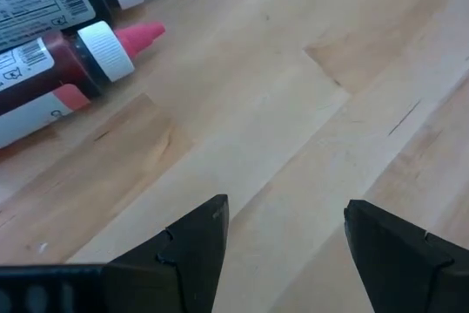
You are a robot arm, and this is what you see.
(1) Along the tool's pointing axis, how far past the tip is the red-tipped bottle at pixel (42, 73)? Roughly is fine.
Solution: I'd say 3 cm.
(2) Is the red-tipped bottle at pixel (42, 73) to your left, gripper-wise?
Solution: Yes.
